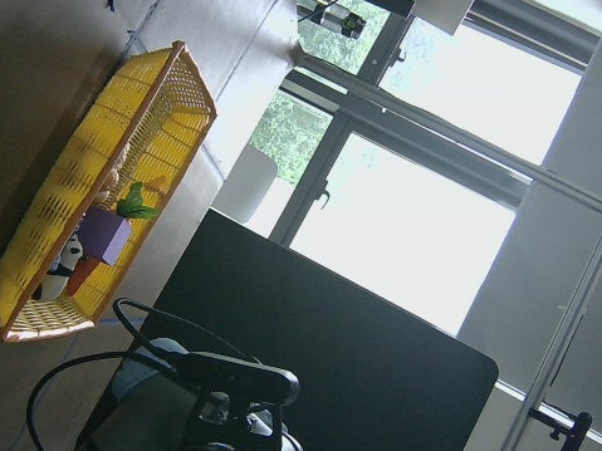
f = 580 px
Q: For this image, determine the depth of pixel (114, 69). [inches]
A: Looks like 27.4 in.
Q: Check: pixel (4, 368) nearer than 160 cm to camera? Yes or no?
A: yes
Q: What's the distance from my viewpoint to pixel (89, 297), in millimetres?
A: 887 mm or so.
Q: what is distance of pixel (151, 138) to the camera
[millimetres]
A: Roughly 891 mm.
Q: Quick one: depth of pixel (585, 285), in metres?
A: Roughly 1.426 m.
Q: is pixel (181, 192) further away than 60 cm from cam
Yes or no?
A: yes
